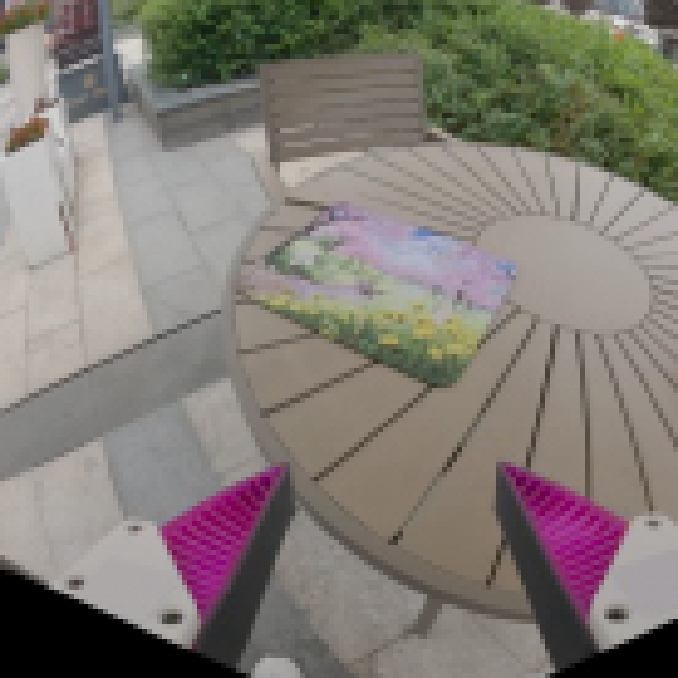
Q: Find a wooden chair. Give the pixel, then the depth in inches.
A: (341, 105), 43.7 inches
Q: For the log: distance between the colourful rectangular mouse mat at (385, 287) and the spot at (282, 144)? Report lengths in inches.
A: 32.2
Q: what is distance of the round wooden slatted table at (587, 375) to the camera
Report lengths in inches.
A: 14.6
